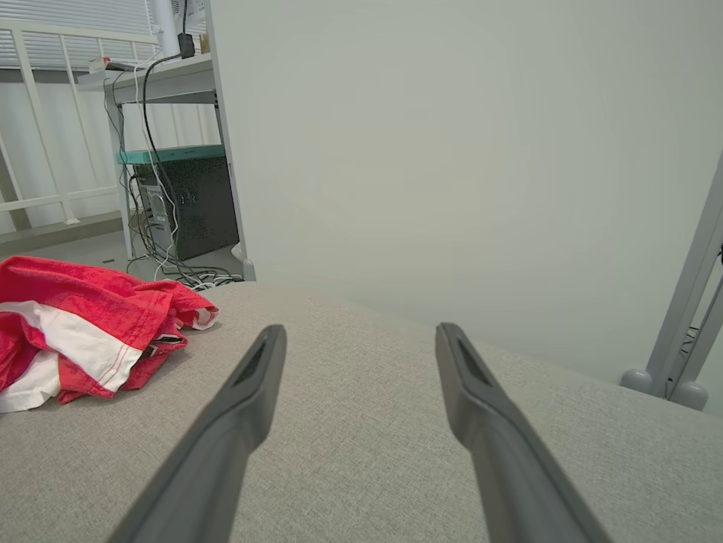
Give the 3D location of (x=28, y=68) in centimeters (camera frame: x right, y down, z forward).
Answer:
(-172.2, -105.0, 187.3)

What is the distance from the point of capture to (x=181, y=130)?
2582 millimetres

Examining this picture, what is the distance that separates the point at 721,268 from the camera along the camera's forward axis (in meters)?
0.498

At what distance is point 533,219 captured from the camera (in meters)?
0.618

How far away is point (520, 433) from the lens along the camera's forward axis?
0.071 meters

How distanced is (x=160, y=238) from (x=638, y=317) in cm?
187.0

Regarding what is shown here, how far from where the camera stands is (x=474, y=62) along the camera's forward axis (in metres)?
0.602

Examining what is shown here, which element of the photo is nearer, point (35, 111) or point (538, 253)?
point (538, 253)

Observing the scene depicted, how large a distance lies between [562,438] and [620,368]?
430 millimetres

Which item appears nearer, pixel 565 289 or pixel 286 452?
pixel 286 452

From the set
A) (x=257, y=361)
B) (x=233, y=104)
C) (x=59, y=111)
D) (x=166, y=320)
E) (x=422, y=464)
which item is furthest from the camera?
(x=59, y=111)

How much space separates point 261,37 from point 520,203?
65.6 centimetres

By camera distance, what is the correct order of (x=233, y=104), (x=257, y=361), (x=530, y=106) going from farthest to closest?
(x=233, y=104) → (x=530, y=106) → (x=257, y=361)

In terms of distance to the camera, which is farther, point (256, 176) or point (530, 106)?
point (256, 176)

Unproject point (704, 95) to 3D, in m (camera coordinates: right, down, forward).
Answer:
(0.418, -0.215, 0.459)

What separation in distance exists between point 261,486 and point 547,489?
0.225 m

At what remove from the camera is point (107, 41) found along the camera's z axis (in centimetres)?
217.0

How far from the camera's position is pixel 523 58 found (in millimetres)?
562

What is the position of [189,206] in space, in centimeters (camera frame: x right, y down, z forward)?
(-82.7, -31.2, 177.1)

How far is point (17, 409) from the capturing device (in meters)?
0.311

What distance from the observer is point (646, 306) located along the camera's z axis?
55.7cm

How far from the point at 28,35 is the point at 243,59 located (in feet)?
6.175

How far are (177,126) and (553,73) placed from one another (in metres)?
2.626
